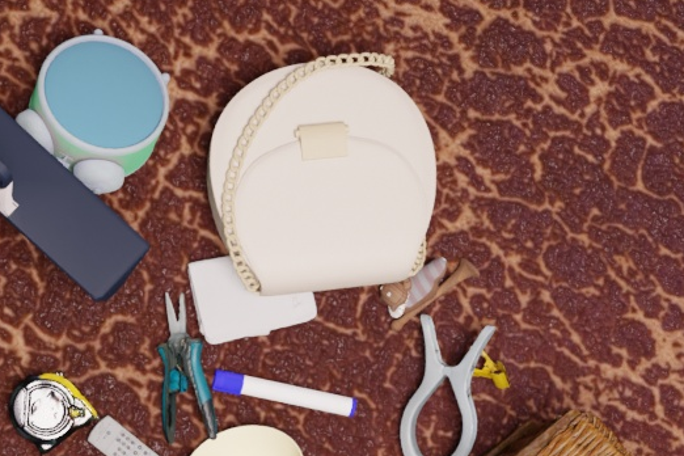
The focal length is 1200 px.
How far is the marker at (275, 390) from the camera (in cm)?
118.3
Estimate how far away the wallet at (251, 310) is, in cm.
117.3
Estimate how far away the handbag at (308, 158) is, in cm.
114.0
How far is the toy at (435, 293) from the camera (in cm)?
119.3
